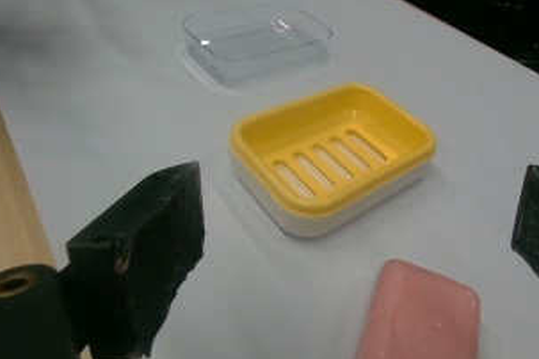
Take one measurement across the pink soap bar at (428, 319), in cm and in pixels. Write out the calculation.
True size ≈ 5.6 cm
Opposite edges: (365, 319), (479, 319)
Size in pixels = 479 - 365 = 114 px
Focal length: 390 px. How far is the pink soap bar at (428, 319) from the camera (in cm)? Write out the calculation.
Depth = focal length · true size / size in pixels = 390 · 5.6 / 114 = 19.2 cm
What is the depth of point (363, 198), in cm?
23.9
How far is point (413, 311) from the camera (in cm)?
18.6
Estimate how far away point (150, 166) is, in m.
0.270
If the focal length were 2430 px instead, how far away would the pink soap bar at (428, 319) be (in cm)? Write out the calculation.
Depth = focal length · true size / size in pixels = 2430 · 5.6 / 114 = 119.4 cm
